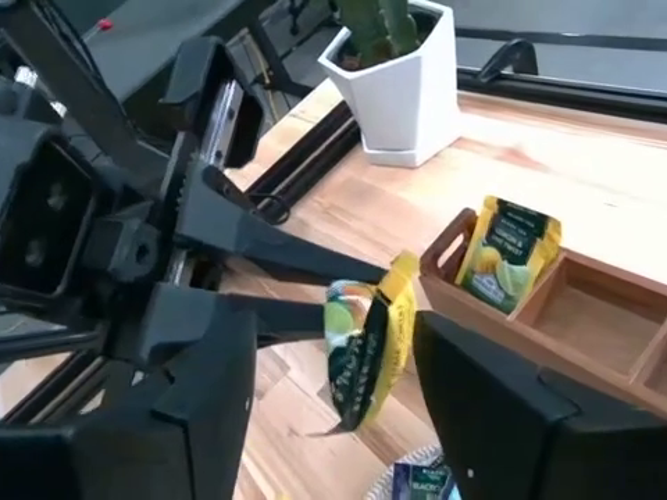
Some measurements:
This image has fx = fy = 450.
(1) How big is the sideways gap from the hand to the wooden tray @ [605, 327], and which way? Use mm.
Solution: With respect to the gripper tips, the lateral displacement of the wooden tray @ [605, 327] is 216 mm right.
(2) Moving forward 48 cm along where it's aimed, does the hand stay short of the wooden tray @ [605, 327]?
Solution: no
